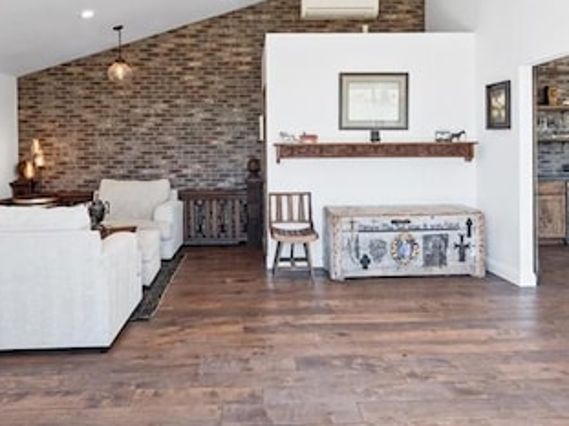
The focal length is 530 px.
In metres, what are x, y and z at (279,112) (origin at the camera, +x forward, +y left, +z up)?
(5.48, 0.07, 1.08)

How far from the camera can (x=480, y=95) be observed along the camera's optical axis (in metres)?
5.46

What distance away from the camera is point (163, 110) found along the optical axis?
23.5ft

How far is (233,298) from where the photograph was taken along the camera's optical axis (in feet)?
14.9

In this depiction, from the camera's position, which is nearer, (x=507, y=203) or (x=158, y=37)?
(x=507, y=203)

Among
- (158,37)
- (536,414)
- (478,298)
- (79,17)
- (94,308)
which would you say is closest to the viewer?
(536,414)

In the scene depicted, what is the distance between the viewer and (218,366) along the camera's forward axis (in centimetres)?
314

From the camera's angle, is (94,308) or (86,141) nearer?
(94,308)

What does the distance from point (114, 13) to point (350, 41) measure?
8.60 ft

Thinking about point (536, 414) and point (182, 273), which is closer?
point (536, 414)

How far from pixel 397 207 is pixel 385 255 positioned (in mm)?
613

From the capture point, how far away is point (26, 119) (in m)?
7.02

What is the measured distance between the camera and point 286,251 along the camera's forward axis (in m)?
5.86

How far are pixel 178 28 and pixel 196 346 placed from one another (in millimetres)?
5019

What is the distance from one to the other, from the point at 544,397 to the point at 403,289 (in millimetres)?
2069

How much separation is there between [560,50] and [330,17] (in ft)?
10.6

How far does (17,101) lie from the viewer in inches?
274

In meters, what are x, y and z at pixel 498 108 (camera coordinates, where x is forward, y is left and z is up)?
(5.07, -2.04, 1.02)

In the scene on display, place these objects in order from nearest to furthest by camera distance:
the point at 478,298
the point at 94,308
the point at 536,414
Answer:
1. the point at 536,414
2. the point at 94,308
3. the point at 478,298

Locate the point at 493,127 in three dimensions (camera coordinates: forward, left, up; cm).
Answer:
(522, -203, 87)

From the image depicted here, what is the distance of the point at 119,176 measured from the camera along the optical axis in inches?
284

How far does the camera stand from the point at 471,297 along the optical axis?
4592 mm

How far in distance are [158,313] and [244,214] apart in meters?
3.15
